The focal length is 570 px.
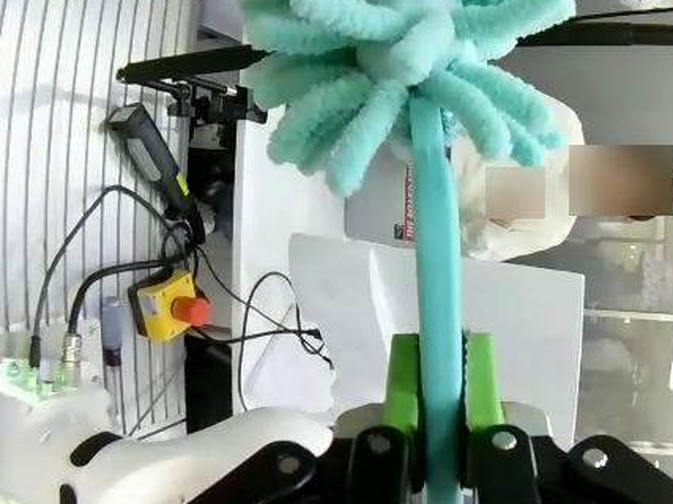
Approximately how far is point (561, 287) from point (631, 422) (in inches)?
94.34

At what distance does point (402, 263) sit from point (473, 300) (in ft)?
0.38

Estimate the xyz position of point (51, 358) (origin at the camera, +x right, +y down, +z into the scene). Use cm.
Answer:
(-32.1, 12.3, 58.4)

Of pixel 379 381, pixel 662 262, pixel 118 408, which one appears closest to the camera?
pixel 118 408

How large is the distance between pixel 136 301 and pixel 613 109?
227.4cm

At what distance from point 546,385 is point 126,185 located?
23.23 inches

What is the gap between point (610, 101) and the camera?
2296 millimetres

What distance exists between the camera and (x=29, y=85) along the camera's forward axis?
57.1cm

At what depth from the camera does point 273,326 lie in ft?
2.86

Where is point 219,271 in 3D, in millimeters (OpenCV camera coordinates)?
(-180, 31, 873)

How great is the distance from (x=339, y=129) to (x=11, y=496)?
56.9 cm

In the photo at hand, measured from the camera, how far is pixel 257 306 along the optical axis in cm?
83.8

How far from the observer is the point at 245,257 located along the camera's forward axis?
81.1cm

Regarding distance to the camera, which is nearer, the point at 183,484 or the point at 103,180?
the point at 183,484

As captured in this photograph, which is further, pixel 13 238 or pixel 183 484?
pixel 13 238

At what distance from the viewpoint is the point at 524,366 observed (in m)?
0.63

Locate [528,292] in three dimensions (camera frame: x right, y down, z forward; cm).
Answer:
(20.5, 4.5, 59.0)

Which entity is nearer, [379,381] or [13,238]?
[13,238]

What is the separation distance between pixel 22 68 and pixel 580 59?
7.787ft

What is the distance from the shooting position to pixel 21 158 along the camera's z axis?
22.62 inches

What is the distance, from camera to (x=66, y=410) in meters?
0.52

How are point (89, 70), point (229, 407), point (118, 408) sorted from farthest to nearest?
point (229, 407) > point (118, 408) > point (89, 70)

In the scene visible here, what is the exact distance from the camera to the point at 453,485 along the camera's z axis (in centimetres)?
11.8
